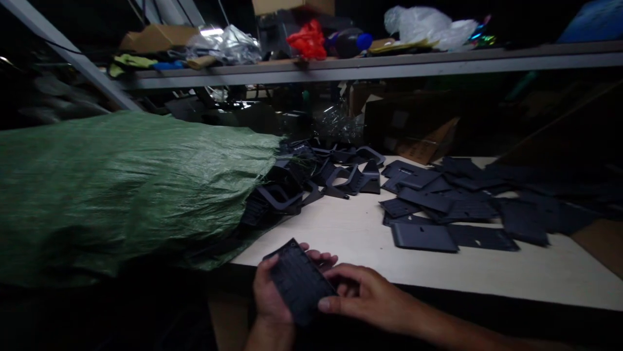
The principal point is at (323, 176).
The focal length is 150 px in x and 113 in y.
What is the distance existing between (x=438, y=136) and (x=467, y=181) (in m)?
0.22

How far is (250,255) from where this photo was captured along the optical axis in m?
0.37

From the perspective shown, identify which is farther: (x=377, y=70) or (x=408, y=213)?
(x=408, y=213)

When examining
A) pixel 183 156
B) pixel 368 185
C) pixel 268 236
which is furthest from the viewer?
pixel 368 185

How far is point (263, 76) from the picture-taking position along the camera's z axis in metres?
0.40

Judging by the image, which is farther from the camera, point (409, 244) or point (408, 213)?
point (408, 213)

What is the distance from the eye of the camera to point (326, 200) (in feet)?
1.72

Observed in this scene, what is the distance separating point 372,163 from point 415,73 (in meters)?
0.34

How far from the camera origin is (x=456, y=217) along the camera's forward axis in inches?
16.50

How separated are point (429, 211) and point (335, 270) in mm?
334

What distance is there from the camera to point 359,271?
0.26 meters

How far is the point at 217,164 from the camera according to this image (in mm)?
342

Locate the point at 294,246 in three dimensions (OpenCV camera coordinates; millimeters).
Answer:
(-55, 175, 290)

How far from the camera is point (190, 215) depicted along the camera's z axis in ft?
0.97

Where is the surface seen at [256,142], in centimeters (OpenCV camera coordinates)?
(-16.9, -11.2, 38.5)

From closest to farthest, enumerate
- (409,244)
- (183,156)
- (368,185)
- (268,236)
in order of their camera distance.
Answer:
1. (183,156)
2. (409,244)
3. (268,236)
4. (368,185)

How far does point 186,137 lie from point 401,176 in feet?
2.15

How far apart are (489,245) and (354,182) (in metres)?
0.39

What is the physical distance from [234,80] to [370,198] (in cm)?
59.7

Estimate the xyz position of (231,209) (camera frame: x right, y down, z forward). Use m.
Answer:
(-0.199, 0.095, 0.332)

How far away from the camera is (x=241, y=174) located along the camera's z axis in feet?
1.14

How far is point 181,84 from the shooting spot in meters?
0.42
